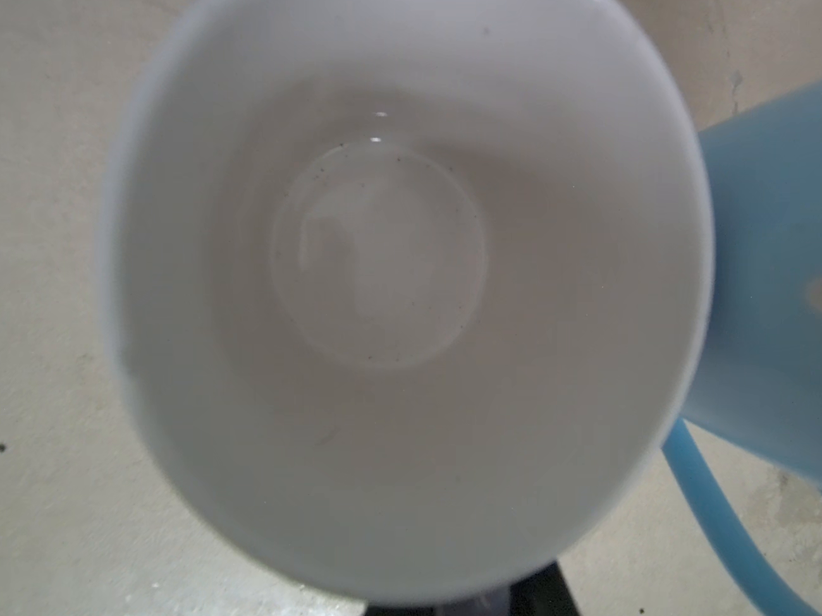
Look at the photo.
Relative to the gripper, the light blue mug @ <790, 293> is on the right.
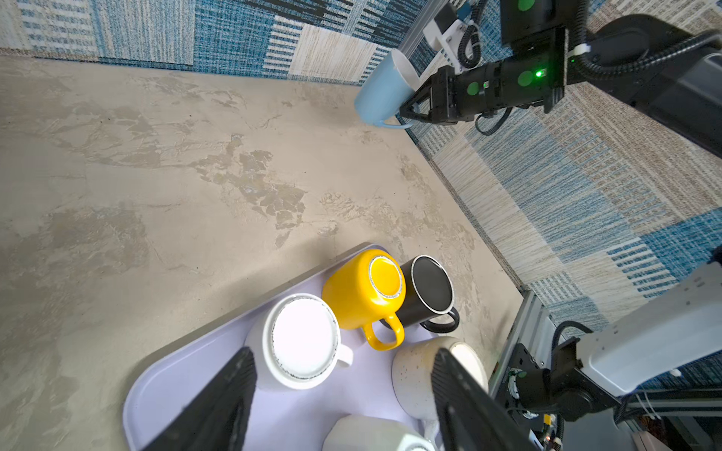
Relative to the gripper, the light blue mug @ <385, 92> is on the right.
